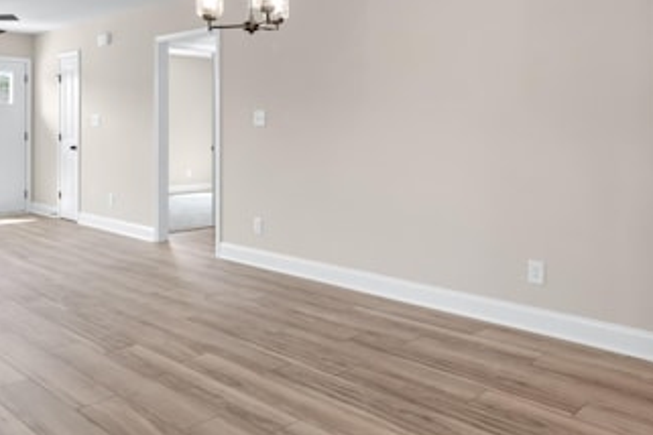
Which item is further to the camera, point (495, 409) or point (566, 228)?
point (566, 228)

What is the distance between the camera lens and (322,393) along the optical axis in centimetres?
293

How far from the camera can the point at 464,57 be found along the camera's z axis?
3.94 metres

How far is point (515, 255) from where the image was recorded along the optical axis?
3.89m

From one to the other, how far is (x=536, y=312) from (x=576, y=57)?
150cm

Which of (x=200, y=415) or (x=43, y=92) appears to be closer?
(x=200, y=415)

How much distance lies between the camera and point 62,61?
289 inches

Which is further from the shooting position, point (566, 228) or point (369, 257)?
point (369, 257)

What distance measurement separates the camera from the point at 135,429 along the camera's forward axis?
98.2 inches

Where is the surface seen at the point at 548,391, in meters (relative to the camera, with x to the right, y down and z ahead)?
(1.00, 0.78, 3.07)

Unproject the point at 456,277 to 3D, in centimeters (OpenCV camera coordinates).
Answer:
(82, 37, 415)

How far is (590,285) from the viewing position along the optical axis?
3656mm

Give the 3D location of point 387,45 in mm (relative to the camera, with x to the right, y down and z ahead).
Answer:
(428, -1241, 4295)

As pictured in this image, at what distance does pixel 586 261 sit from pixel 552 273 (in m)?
0.21

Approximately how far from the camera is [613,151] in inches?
138

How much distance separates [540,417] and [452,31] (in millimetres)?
2359

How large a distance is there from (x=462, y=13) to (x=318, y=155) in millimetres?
1550

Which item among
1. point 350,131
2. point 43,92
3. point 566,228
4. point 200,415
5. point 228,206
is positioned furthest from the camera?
point 43,92

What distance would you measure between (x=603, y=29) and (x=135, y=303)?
3370mm

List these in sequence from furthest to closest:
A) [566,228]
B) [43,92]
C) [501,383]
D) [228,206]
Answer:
[43,92]
[228,206]
[566,228]
[501,383]

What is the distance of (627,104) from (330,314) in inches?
84.1

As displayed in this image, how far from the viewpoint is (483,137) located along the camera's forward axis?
12.9 feet

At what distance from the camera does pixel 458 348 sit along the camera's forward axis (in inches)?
141
